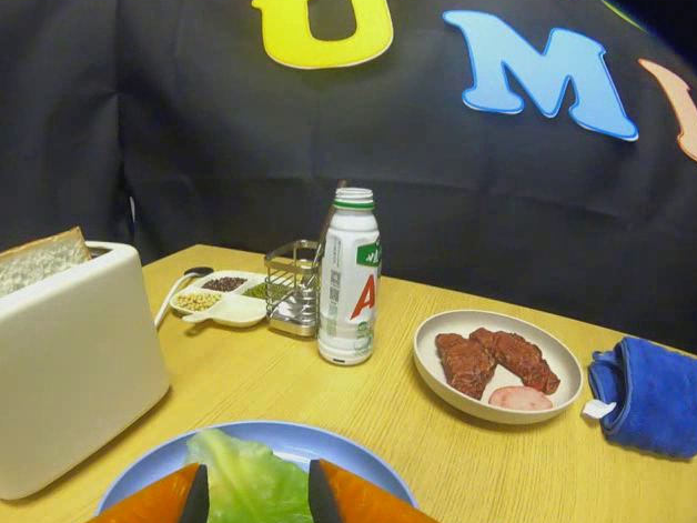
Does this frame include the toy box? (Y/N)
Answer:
N
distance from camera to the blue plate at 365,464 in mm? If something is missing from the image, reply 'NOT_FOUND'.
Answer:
I'd say 226 millimeters.
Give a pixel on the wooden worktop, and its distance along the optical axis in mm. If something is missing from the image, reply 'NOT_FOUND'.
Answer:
249,385, 341 millimeters
